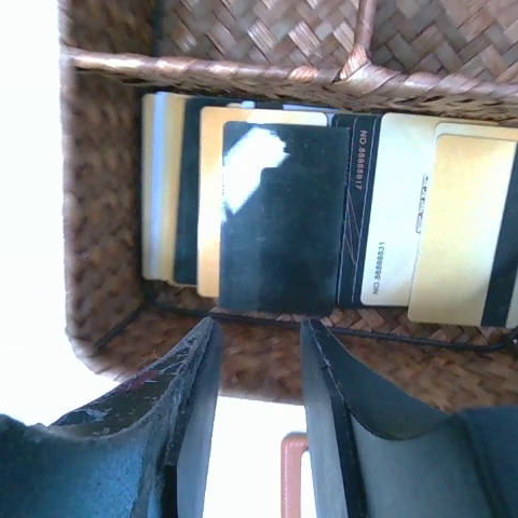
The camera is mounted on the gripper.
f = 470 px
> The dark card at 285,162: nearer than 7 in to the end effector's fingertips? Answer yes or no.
yes
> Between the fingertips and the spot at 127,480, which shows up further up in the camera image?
the fingertips
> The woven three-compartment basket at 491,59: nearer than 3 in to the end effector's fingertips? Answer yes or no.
no
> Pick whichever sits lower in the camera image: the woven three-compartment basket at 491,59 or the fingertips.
the fingertips
